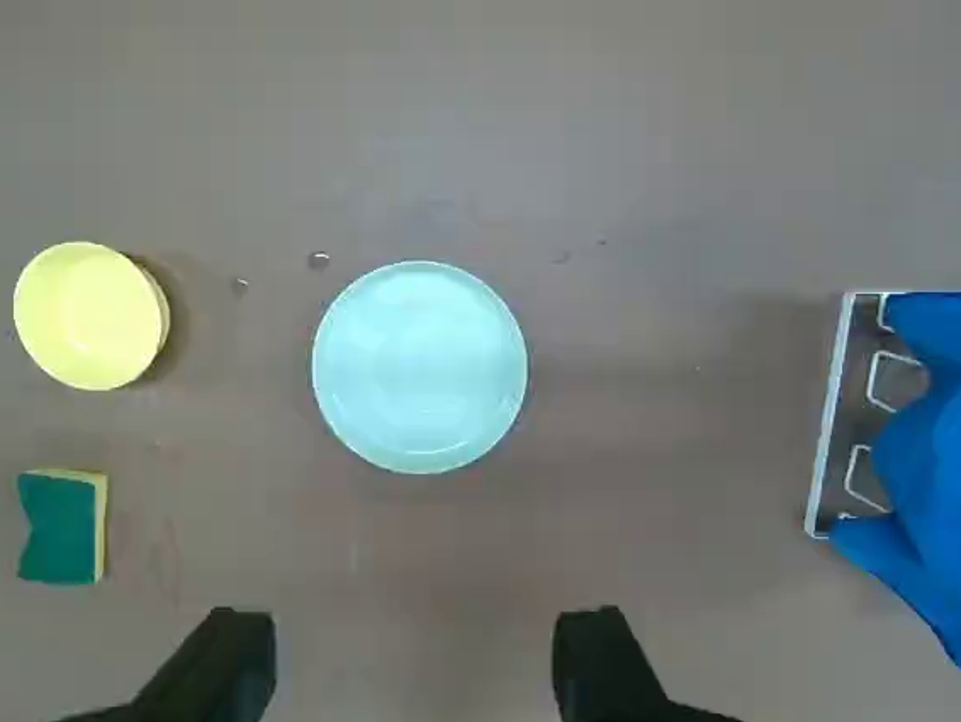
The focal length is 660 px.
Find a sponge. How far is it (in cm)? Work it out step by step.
Pixel: (63, 527)
Endpoints: (28, 526), (106, 526)
Apparent size = 106 - 28 = 78 px
Real size ~ 7.2 cm
Depth = focal length * real size / apparent size = 660 * 7.2 / 78 = 60.9 cm
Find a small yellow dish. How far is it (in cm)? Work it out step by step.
Pixel: (92, 316)
Endpoints: (45, 370), (130, 260)
Apparent size = sqrt((130 - 45)**2 + (370 - 260)**2) = 139 px
Real size ~ 11.4 cm
Depth = focal length * real size / apparent size = 660 * 11.4 / 139 = 54.1 cm
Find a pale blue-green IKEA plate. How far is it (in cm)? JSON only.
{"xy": [421, 362], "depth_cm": 57.6}
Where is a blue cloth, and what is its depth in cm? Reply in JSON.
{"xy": [939, 459], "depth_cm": 44.8}
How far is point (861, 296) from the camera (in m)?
0.560
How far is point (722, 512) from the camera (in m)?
0.610
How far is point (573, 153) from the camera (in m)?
0.539
